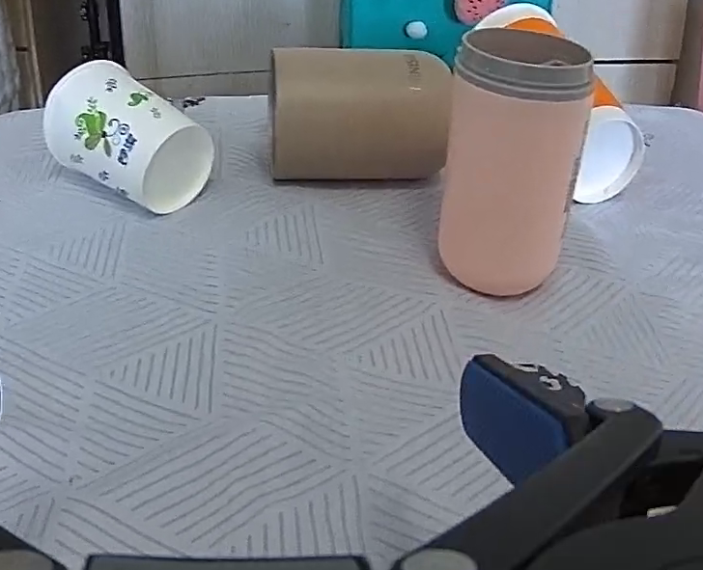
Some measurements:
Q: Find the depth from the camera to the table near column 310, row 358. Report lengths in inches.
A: It's 11.6 inches away.
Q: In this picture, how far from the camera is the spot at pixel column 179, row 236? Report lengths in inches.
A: I'd say 14.2 inches.
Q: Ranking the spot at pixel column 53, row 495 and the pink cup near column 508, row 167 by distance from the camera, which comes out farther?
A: The pink cup near column 508, row 167 is the more distant one.
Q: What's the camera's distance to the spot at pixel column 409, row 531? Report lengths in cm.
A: I'd estimate 22.6 centimeters.
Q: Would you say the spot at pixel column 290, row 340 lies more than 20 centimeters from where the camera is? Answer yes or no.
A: Yes
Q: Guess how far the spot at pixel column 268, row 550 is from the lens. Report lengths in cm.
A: 21.6 centimeters.
